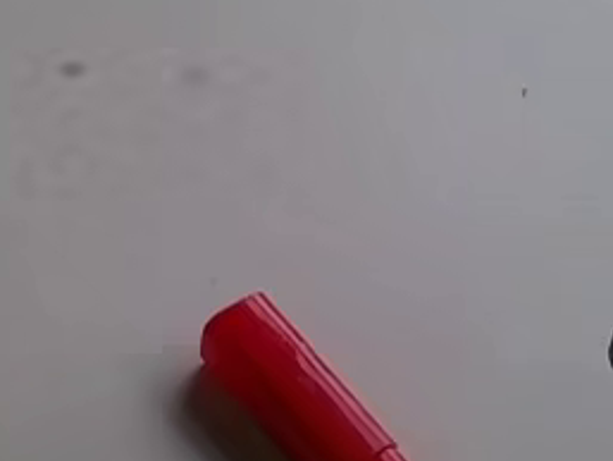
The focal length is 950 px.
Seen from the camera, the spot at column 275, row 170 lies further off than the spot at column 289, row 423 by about 4.2 centimeters.
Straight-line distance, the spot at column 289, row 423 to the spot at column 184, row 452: 1.6 centimeters.
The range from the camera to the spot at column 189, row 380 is 13.2 centimeters.
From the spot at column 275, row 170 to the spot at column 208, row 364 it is 4.5 centimeters.
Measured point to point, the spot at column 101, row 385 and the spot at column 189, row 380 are 1.3 centimeters apart.
